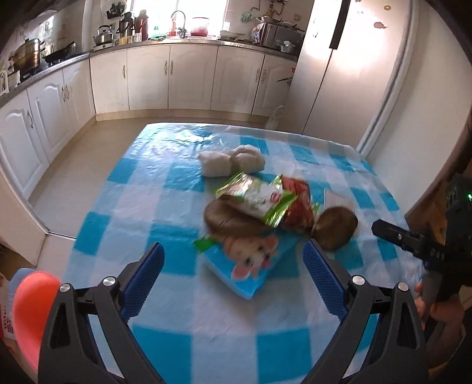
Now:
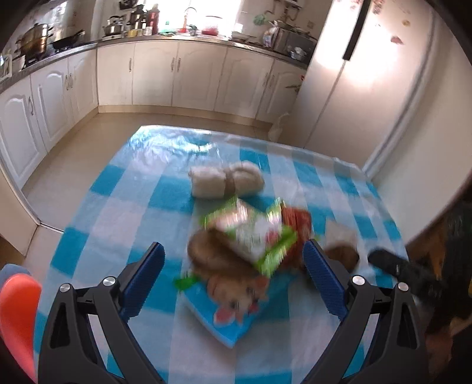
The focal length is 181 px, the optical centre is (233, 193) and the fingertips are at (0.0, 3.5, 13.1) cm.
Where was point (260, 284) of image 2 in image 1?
[270, 244]
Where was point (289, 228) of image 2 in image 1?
[289, 192]
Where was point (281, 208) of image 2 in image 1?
[282, 179]
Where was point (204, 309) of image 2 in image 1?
[222, 266]
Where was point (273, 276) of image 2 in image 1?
[281, 235]
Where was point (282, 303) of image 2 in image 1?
[292, 263]
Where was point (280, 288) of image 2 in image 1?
[289, 246]
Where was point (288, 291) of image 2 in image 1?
[296, 251]
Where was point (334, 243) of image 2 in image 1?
[332, 207]
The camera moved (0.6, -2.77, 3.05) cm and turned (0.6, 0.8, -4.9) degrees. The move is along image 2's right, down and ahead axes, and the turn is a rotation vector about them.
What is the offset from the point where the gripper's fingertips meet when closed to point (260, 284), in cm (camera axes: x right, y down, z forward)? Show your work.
In image 1: (270, 244)
Lens distortion: too large to triangulate
Estimated depth ≈ 15.2 cm
Right of the camera ≈ 2.4 cm
Down from the camera ≈ 8.5 cm
From the fingertips = (right, down, depth) - fingertips = (2.4, 8.5, 15.2) - (0.0, 3.5, 13.1) = (2.4, 5.0, 2.1) cm
Would the fingertips close on that exact spot? no
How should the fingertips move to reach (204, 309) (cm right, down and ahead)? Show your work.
In image 1: (222, 266)
Lens distortion: too large to triangulate
Estimated depth ≈ 12.7 cm
Right of the camera ≈ -2.5 cm
Down from the camera ≈ 9.6 cm
From the fingertips = (right, down, depth) - fingertips = (-2.5, 9.6, 12.7) - (0.0, 3.5, 13.1) = (-2.5, 6.1, -0.4) cm
Would the fingertips close on that exact spot? no
